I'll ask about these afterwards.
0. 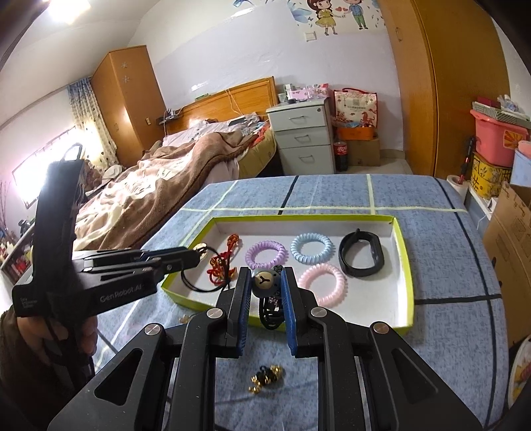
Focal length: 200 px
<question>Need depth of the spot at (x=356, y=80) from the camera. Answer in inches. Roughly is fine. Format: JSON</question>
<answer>{"answer_in": 48}</answer>
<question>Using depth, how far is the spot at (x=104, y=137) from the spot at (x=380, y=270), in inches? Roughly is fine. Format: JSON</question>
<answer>{"answer_in": 119}</answer>
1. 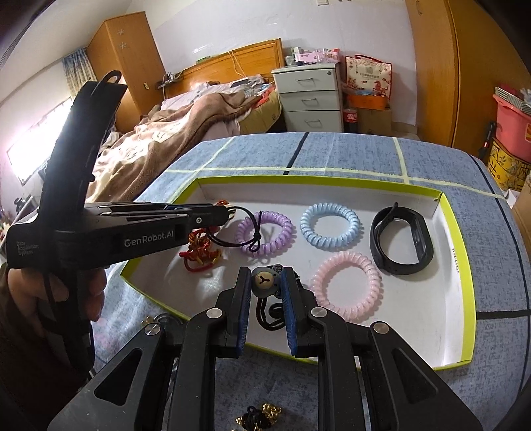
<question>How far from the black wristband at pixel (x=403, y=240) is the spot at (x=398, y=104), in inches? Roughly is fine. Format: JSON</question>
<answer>{"answer_in": 66}</answer>
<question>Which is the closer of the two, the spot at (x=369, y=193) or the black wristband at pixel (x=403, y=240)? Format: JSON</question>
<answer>{"answer": "black wristband at pixel (x=403, y=240)"}</answer>
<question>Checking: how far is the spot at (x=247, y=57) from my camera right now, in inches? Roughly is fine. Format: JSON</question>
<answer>{"answer_in": 50}</answer>
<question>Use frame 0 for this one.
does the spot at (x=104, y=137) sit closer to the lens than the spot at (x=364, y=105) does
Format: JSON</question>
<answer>{"answer": false}</answer>
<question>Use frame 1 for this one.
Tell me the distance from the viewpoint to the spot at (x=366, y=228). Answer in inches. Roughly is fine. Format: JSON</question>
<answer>{"answer_in": 7}</answer>
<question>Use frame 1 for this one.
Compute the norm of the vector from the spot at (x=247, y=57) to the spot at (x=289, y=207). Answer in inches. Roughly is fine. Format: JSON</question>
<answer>{"answer_in": 68}</answer>
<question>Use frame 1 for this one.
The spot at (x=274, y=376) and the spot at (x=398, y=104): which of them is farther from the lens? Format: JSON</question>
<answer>{"answer": "spot at (x=398, y=104)"}</answer>
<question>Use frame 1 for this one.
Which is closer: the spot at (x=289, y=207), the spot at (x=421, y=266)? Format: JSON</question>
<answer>{"answer": "spot at (x=421, y=266)"}</answer>
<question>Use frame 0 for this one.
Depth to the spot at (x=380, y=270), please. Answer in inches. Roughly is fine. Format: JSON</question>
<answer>{"answer_in": 8}</answer>
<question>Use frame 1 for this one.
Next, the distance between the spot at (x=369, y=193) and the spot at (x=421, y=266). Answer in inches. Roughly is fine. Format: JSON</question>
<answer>{"answer_in": 3}</answer>
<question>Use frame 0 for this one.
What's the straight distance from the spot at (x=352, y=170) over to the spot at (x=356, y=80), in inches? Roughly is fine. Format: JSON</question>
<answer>{"answer_in": 30}</answer>
